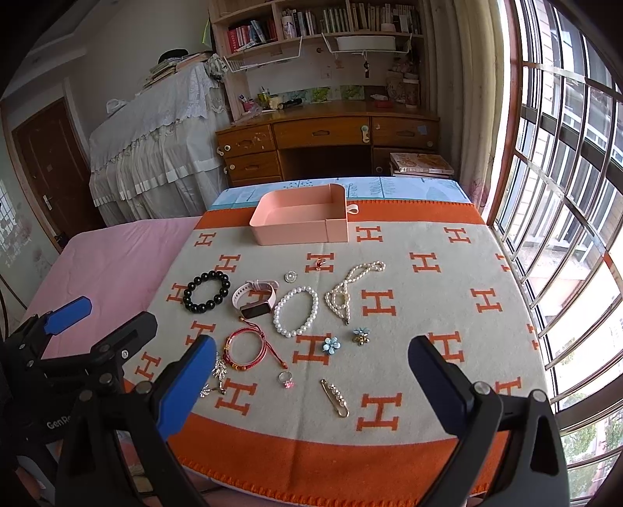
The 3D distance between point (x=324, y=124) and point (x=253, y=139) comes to 39 centimeters.
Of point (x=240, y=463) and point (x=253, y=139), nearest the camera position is point (x=240, y=463).
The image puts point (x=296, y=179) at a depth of 144 centimeters.
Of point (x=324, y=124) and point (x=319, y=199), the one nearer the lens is point (x=319, y=199).
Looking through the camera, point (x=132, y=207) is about 140 centimeters away.
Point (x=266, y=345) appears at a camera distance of 30 centimeters.
